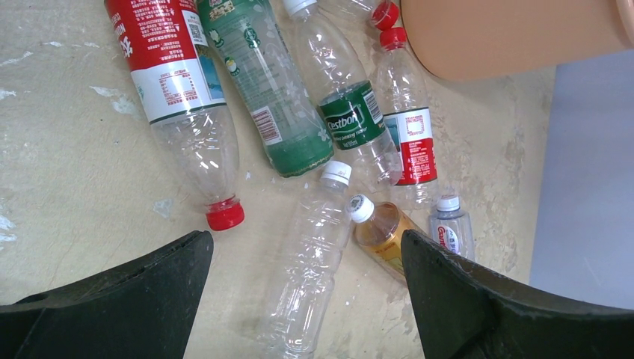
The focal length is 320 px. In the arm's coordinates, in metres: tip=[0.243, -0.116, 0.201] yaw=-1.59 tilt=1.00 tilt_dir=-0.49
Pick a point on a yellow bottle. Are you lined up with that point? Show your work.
Yellow bottle: pixel (381, 221)
Going straight down, the gripper lands at: (204, 210)
Offset right in the image ≈ 0.198 m
Offset up in the image ≈ -0.019 m
Image right, in the arm's axes = (cos(yaw), sin(yaw)) = (cos(-1.59), sin(-1.59)) = (-0.019, -1.000)
Image up, in the arm's axes = (-sin(yaw), cos(yaw)) = (1.000, -0.019)
Move = offset right * image right + offset up * image up = 0.198 * (-0.019, -1.000) + (-0.019) * (1.000, -0.019) = (-0.023, -0.198) m
Goal = tip + move = (0.243, -0.116) + (-0.023, -0.198) = (0.220, -0.314) m
Distance to move = sqrt((-0.023)^2 + (-0.198)^2) = 0.199 m
Lined up (within 0.02 m)? 0.199 >= 0.02, so no
